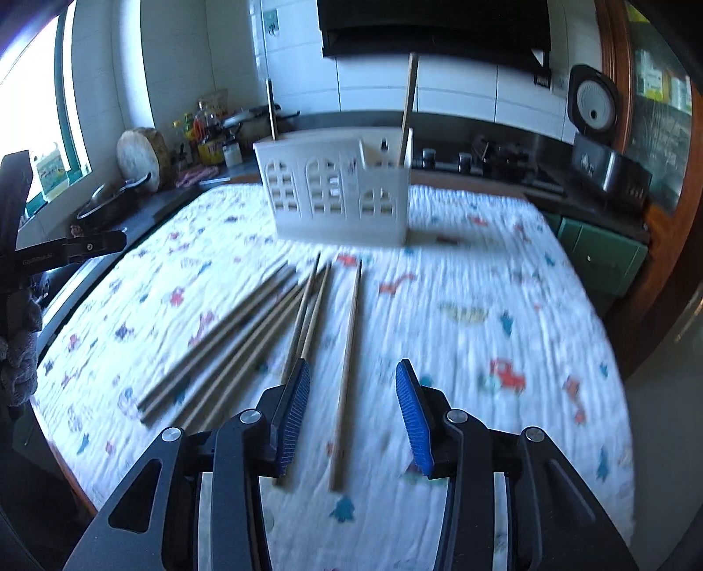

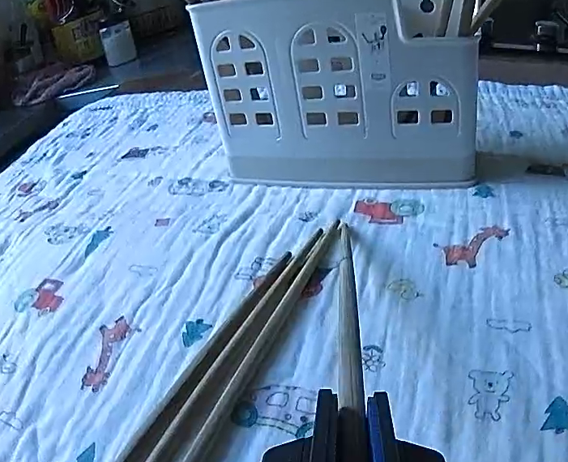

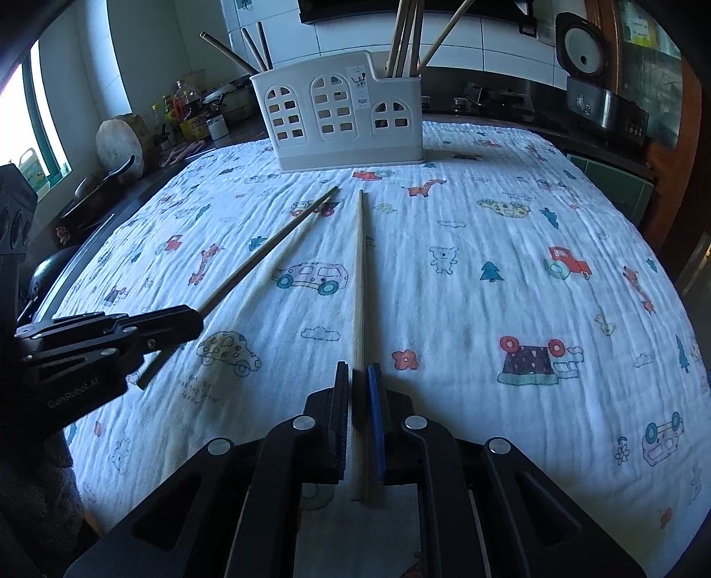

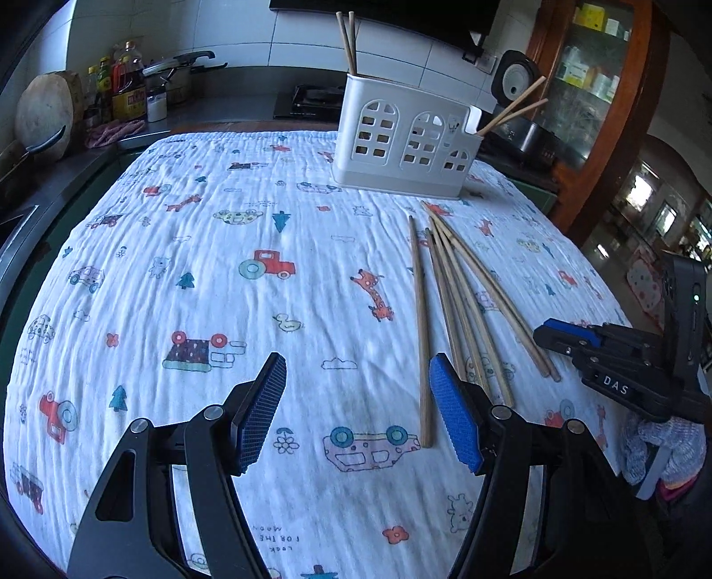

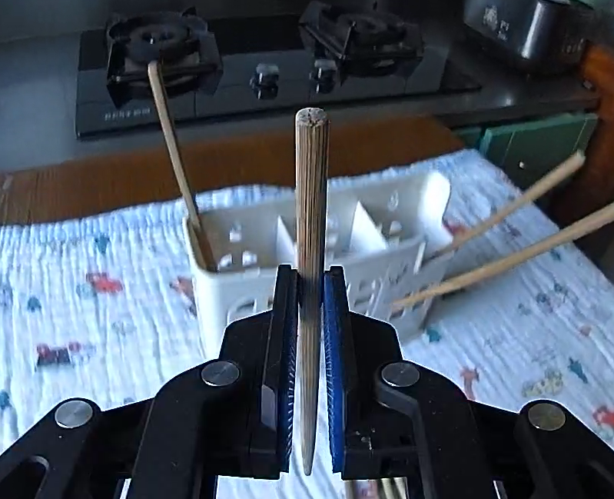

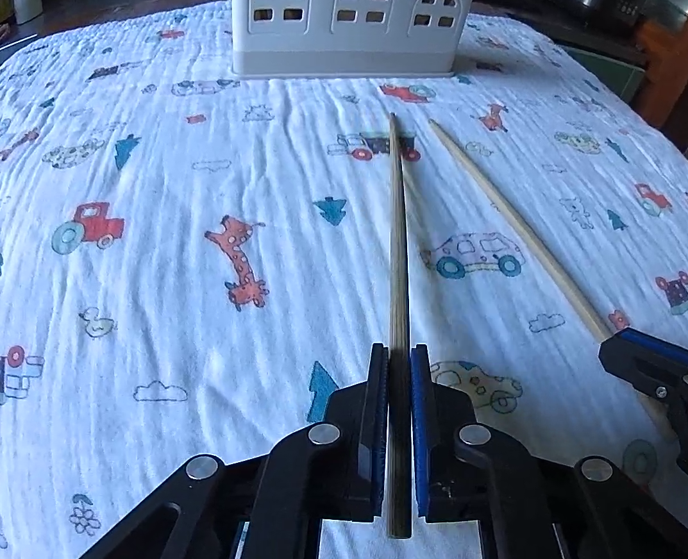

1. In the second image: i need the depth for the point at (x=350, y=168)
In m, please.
around 0.351 meters
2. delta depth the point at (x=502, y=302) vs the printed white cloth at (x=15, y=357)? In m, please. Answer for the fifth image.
around 0.109 meters
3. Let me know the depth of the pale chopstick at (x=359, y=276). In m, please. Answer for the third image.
around 0.170 meters
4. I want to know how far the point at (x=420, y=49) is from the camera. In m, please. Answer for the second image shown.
around 0.288 meters
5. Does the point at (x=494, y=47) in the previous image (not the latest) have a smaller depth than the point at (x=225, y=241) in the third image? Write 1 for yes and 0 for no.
0
